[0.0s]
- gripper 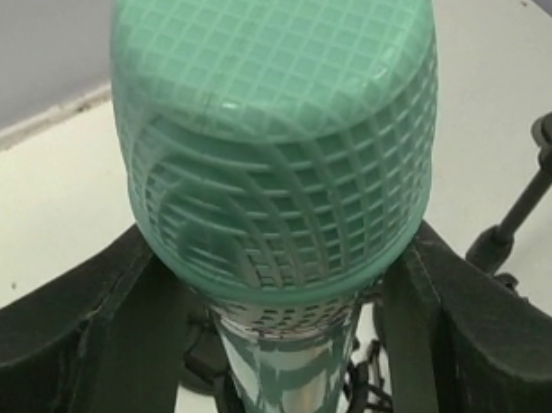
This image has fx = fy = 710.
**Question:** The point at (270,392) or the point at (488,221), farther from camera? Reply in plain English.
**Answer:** The point at (488,221), I'd say.

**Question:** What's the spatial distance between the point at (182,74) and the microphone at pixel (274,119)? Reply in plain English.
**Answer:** ~1.2 centimetres

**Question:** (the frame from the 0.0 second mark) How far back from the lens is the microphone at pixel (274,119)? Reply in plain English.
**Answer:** Estimated at 7.6 centimetres.

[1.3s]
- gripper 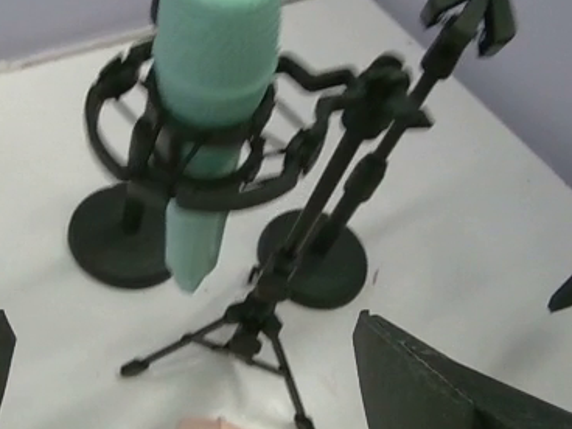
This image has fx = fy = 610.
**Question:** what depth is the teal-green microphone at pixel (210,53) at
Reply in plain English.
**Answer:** It's roughly 21.0 centimetres from the lens.

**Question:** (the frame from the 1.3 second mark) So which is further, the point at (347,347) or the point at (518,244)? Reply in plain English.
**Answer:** That would be the point at (518,244).

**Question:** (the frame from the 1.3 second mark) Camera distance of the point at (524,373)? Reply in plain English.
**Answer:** Close to 60.5 centimetres.

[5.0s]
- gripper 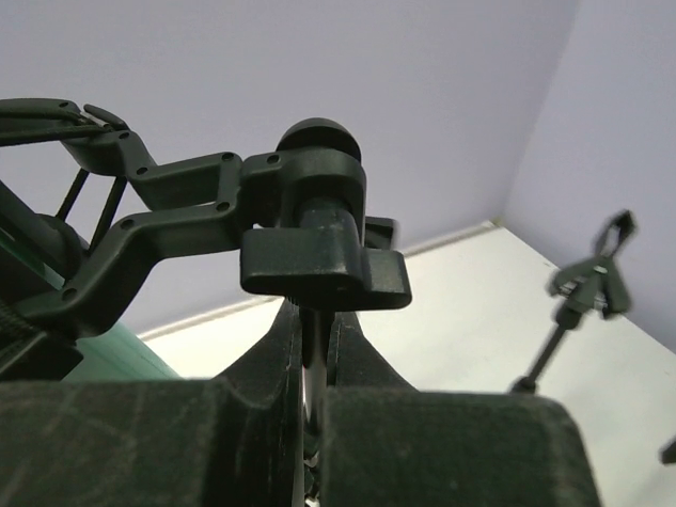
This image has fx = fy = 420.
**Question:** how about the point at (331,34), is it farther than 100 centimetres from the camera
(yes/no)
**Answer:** No.

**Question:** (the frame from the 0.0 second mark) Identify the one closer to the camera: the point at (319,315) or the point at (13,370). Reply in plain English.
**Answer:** The point at (13,370) is closer to the camera.

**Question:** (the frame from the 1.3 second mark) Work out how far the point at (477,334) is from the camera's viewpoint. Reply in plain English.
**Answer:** The point at (477,334) sits about 61.6 centimetres away.

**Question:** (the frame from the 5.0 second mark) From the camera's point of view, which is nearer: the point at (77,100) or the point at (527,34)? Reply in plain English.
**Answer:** The point at (77,100).

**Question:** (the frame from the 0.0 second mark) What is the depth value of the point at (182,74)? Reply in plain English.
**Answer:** About 7.8 centimetres.

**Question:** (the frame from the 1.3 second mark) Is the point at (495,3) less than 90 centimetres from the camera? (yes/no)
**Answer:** Yes.

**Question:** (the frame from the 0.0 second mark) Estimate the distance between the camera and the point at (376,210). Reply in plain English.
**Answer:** Roughly 9.5 centimetres.

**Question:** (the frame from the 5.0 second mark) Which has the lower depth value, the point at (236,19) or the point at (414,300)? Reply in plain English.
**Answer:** The point at (236,19) is nearer the lens.

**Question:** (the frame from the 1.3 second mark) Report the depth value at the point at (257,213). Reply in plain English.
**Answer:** It's about 62.0 centimetres away.

